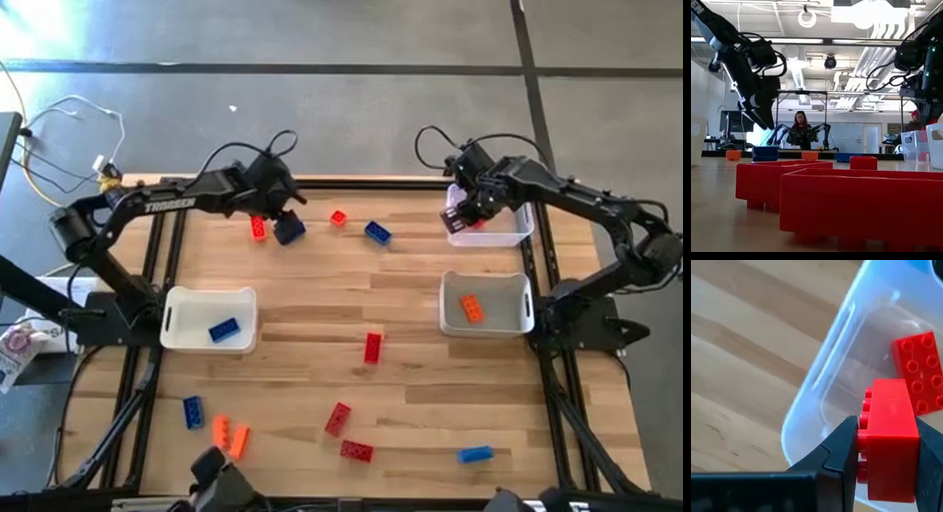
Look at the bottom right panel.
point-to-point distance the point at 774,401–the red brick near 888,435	6 in
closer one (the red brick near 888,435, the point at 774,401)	the red brick near 888,435
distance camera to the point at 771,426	8 in
